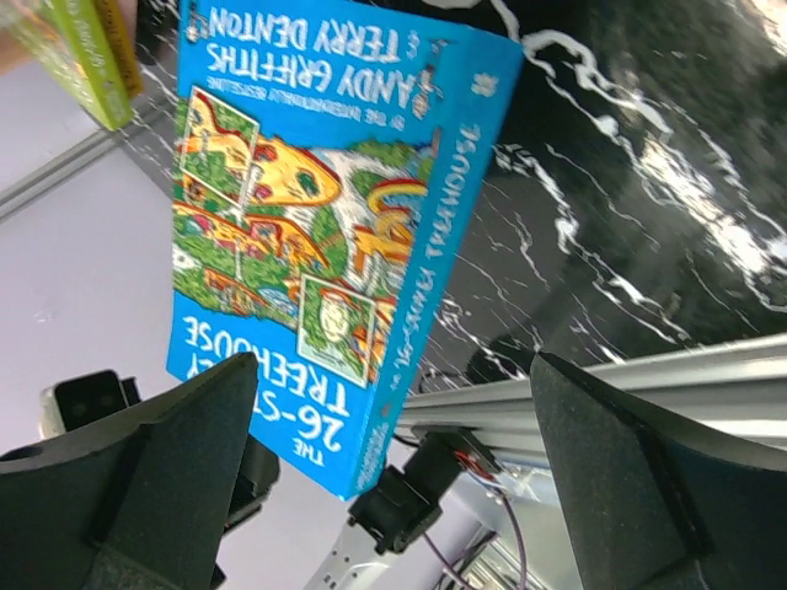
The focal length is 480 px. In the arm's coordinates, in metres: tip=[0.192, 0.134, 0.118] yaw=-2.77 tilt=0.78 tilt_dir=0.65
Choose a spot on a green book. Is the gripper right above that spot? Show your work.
Green book: at (62, 31)
Where the gripper would land: (584, 172)
Gap right in the image ≈ -0.293 m
Gap up in the image ≈ -0.028 m (measured in the arm's xy plane; from this camera angle, the point appears above the landing spot)
Image right, in the arm's axes = (cos(yaw), sin(yaw)) = (cos(-2.77), sin(-2.77)) = (-0.932, -0.363)
Image up, in the arm's axes = (-sin(yaw), cos(yaw)) = (0.363, -0.932)
Move = gap right · image right + gap up · image up = -0.293 · (-0.932, -0.363) + (-0.028) · (0.363, -0.932) = (0.263, 0.132) m
New position = tip + move = (0.192, 0.134) + (0.263, 0.132) = (0.455, 0.266) m
Length of the move = √(0.263² + 0.132²) = 0.294 m
Lined up (within 0.02 m)? 0.294 ≥ 0.02, so no
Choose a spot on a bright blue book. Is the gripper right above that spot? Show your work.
Bright blue book: at (337, 123)
Where the gripper would land: (584, 172)
Gap right in the image ≈ -0.070 m
Gap up in the image ≈ 0.022 m
Image right, in the arm's axes = (cos(yaw), sin(yaw)) = (cos(-2.77), sin(-2.77)) = (-0.932, -0.363)
Image up, in the arm's axes = (-sin(yaw), cos(yaw)) = (0.363, -0.932)
Move = gap right · image right + gap up · image up = -0.070 · (-0.932, -0.363) + 0.022 · (0.363, -0.932) = (0.073, 0.005) m
New position = tip + move = (0.192, 0.134) + (0.073, 0.005) = (0.265, 0.139) m
Length of the move = √(0.073² + 0.005²) = 0.073 m
Lined up (within 0.02 m)? 0.073 ≥ 0.02, so no
